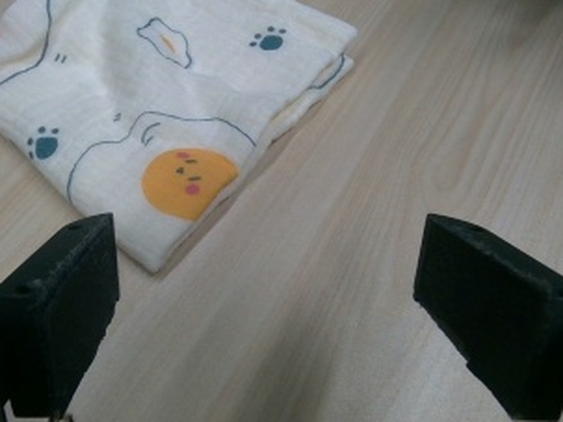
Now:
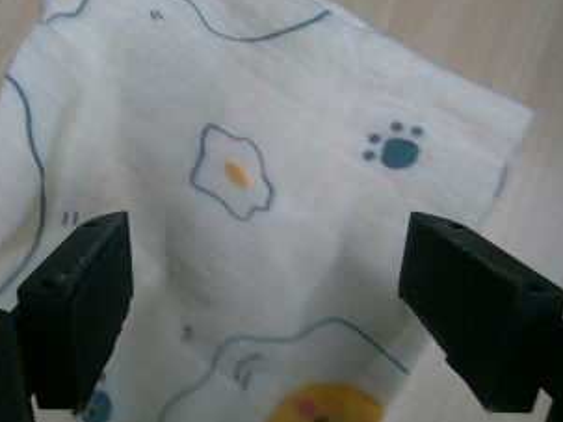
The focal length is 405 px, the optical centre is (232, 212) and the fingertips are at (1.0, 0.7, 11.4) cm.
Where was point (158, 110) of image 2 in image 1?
[126, 1]
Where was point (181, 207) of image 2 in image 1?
[128, 44]
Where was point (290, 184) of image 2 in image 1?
[202, 57]
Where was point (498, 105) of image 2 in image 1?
[334, 22]
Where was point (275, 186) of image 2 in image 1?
[193, 58]
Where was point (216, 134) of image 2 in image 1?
[160, 24]
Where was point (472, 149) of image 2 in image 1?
[316, 42]
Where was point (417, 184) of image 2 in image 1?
[279, 57]
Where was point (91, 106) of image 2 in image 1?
[89, 4]
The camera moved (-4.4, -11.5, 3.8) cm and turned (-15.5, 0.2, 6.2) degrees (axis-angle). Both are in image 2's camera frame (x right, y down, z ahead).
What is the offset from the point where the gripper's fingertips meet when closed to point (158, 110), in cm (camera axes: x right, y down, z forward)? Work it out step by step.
Same point in image 1: (126, 1)
Lens distortion: small
With the camera's turn undone = (126, 1) rotated by (15.5, -0.2, -6.2) degrees = (69, -149)
Disparity in y = -149 - 110 = -259 px
Pixels from centre = -149 - 212 = -361 px
Depth = (focal length · move down - pixels from centre · move ahead) / disparity = (405 · (-11.5) - (-361) · 3.8) / (-259) = (-4657.5 - (-1371.8)) / (-259) = -3285.7 / (-259) = 12.7 cm
Right of the camera = (x - centre x) · depth / focal length = (158 - 232) · 12.7 / 405 = -2.3 cm
Down from the camera = (y - centre y) · depth / focal length = (110 - 212) · 12.7 / 405 = -3.2 cm
From the fingertips = (right, down, depth) - fingertips = (-2.3, -3.2, 12.7) - (1.0, 0.7, 11.4) = (-3.3, -3.9, 1.3) cm
Between the fingers? no
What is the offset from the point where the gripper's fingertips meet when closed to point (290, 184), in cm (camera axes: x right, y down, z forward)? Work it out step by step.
Same point in image 1: (202, 57)
Lens distortion: small
With the camera's turn undone = (202, 57) rotated by (15.5, -0.2, -6.2) degrees = (170, -82)
Disparity in y = -82 - 184 = -266 px
Pixels from centre = -82 - 212 = -294 px
Depth = (focal length · move down - pixels from centre · move ahead) / disparity = (405 · (-11.5) - (-294) · 3.8) / (-266) = (-4657.5 - (-1117.2)) / (-266) = -3540.3 / (-266) = 13.3 cm
Right of the camera = (x - centre x) · depth / focal length = (290 - 232) · 13.3 / 405 = 1.9 cm
Down from the camera = (y - centre y) · depth / focal length = (184 - 212) · 13.3 / 405 = -0.9 cm
From the fingertips = (right, down, depth) - fingertips = (1.9, -0.9, 13.3) - (1.0, 0.7, 11.4) = (0.9, -1.6, 1.9) cm
Between the fingers? no
